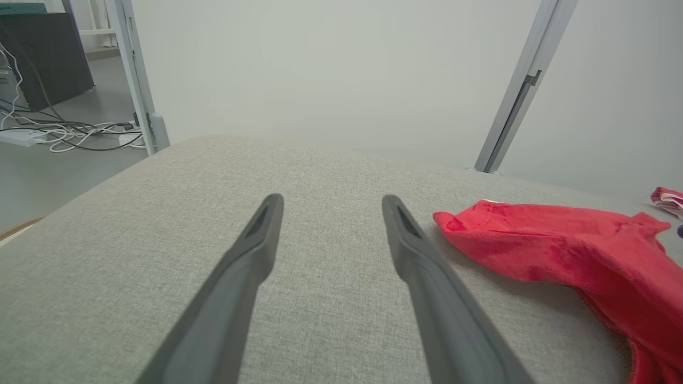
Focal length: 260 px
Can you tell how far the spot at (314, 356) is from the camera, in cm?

16.2 cm

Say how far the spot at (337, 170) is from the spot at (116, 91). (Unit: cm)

195.6 cm

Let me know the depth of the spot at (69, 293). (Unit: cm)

18.0 cm

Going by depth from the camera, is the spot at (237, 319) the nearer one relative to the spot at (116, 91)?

yep

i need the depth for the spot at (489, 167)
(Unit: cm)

70.3 cm

